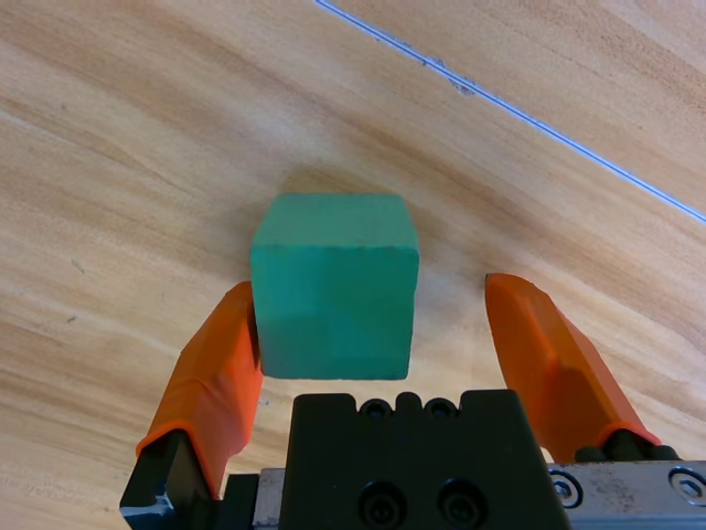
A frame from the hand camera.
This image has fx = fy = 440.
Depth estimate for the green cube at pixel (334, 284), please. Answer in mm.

106

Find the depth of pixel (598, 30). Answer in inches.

4.5

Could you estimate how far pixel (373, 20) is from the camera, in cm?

11.5

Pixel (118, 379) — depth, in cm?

17.2

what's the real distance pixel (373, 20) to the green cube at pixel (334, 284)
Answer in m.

0.071

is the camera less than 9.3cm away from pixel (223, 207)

no

